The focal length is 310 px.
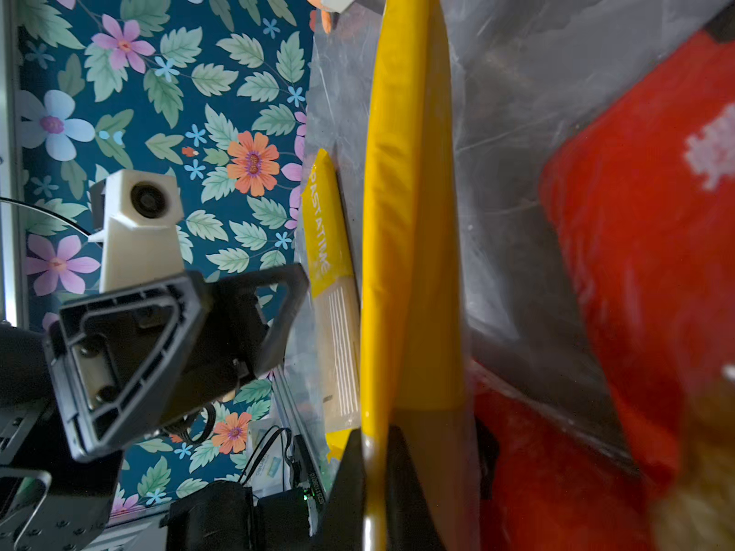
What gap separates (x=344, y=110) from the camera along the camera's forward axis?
354 mm

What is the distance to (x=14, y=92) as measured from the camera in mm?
406

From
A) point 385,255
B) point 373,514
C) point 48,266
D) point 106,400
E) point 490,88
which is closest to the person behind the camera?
point 373,514

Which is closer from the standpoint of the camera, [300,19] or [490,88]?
[490,88]

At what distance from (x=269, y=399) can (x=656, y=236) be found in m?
0.718

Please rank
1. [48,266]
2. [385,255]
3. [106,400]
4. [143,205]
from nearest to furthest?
[385,255] < [106,400] < [143,205] < [48,266]

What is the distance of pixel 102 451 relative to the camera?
0.130m

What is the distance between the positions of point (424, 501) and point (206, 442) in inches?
28.26

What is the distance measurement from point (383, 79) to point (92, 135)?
571mm

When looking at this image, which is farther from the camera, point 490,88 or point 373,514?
point 490,88

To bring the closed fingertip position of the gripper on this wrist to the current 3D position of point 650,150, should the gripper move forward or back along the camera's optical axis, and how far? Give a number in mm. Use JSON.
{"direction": "back", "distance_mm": 29}

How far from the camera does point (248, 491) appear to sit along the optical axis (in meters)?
0.371

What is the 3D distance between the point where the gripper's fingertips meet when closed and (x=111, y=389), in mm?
117

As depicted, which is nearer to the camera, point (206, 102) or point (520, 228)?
point (520, 228)

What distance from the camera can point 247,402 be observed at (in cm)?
65.8

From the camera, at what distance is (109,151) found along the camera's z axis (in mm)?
474

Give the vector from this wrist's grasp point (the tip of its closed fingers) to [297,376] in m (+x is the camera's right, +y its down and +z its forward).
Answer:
(-0.111, 0.104, 0.406)

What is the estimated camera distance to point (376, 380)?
8.2 centimetres

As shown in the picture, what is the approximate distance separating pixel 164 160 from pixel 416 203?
0.565 meters

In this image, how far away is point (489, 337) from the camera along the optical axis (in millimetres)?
165

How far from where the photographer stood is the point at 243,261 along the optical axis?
596 mm

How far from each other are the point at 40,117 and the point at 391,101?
59.7 cm

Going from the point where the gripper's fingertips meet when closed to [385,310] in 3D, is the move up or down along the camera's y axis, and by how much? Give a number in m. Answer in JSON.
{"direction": "up", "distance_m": 0.039}

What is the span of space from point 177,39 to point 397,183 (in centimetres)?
58.7

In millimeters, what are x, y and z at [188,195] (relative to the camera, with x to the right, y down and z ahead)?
(-308, -130, 532)

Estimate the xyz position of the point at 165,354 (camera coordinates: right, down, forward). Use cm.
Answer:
(-8.0, 2.9, 12.5)

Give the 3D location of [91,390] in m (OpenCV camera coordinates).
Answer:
(-0.114, 0.044, 0.131)
